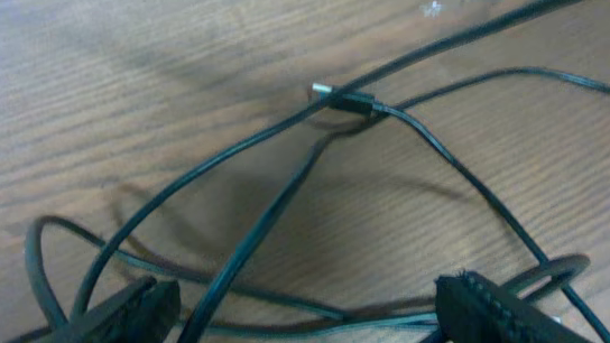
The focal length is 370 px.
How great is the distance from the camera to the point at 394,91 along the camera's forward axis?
241 mm

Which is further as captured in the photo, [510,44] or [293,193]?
[510,44]

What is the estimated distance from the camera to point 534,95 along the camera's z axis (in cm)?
23.8

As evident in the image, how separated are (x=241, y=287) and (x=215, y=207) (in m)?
0.05

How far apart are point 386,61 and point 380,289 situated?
152 millimetres

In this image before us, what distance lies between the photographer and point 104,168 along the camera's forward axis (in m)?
0.23

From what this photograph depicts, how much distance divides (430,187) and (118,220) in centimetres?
18.4

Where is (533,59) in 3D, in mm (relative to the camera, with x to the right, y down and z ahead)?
(159, -78, 249)

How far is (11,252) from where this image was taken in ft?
0.68

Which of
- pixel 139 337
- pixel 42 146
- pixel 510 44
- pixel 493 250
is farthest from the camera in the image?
pixel 510 44

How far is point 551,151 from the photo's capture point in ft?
0.73

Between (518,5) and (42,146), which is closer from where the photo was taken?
(42,146)

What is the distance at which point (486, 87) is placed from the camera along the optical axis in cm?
24.1

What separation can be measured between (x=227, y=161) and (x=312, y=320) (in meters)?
0.10

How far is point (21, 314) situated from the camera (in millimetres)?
193

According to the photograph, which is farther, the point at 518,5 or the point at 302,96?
the point at 518,5

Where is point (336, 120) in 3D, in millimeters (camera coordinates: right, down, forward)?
(20, -33, 234)

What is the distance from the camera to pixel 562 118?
0.23m

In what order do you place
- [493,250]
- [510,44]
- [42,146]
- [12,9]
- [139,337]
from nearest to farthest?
1. [139,337]
2. [493,250]
3. [42,146]
4. [510,44]
5. [12,9]

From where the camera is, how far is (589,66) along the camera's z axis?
0.25 meters

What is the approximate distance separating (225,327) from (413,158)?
0.470 feet

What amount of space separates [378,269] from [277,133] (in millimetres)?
102

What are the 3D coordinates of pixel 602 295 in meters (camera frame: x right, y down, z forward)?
(0.159, 0.066, 0.190)
